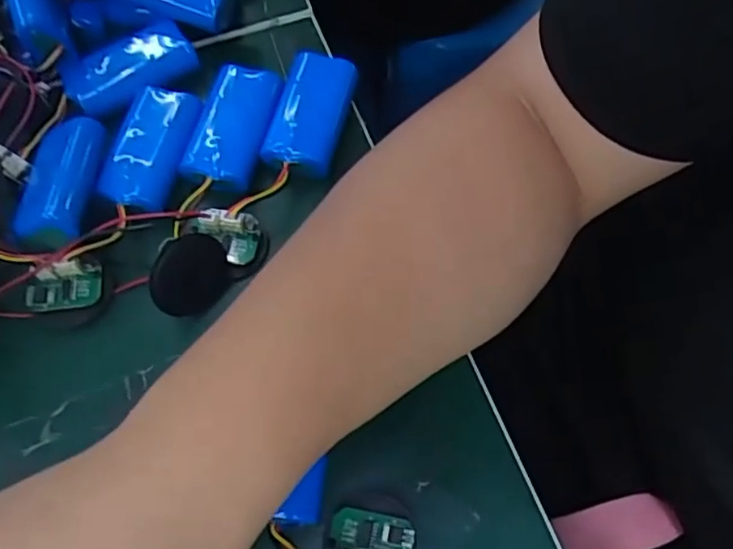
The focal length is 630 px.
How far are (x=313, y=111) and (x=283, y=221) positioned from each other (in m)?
0.059

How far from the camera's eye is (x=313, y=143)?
0.319 metres

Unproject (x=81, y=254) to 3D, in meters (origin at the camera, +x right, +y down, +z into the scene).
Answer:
(-0.129, -0.009, 0.292)

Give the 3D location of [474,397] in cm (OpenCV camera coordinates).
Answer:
(4.7, 5.4, 27.5)

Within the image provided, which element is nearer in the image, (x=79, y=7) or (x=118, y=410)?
(x=118, y=410)

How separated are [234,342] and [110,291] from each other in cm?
11.2

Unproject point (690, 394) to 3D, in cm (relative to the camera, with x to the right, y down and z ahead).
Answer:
(18.3, 6.8, 35.2)

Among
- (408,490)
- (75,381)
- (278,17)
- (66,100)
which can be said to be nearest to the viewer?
(408,490)

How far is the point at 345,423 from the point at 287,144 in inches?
6.03

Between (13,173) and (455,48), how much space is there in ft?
1.906

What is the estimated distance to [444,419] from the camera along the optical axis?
10.77 inches

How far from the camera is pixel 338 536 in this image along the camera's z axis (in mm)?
248

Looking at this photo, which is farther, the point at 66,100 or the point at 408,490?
the point at 66,100

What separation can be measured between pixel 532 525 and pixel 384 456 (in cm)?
6.8

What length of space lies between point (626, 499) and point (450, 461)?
159 mm

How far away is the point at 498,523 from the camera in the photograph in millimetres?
260

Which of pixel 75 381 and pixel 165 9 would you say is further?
pixel 165 9

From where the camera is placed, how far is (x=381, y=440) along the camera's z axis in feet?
0.881

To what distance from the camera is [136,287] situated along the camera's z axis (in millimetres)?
303

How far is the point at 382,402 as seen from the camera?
0.236 meters

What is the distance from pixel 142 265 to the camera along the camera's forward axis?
12.24 inches

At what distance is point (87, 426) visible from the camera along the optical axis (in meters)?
0.279

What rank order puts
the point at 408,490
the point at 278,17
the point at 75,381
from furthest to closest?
the point at 278,17 → the point at 75,381 → the point at 408,490
